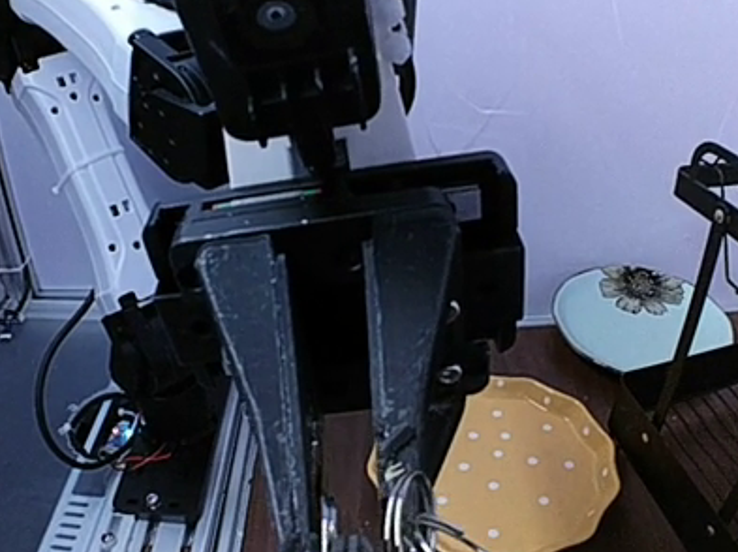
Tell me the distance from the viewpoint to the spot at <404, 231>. 14.3 cm.
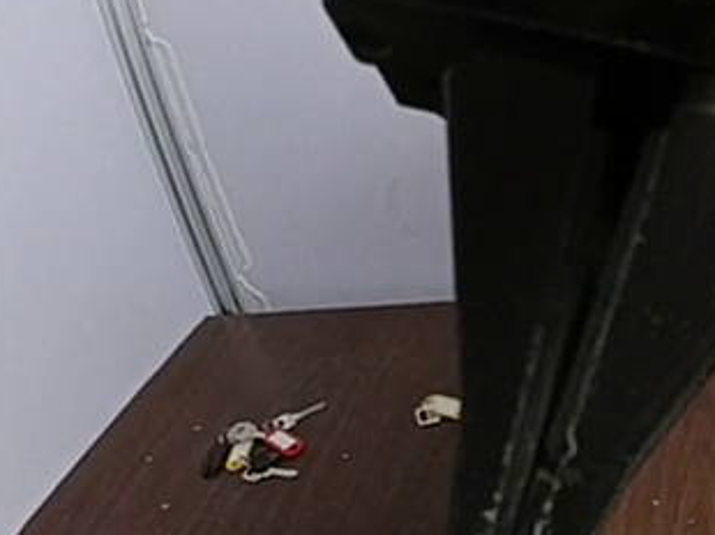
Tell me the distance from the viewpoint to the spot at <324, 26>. 80.5 cm.
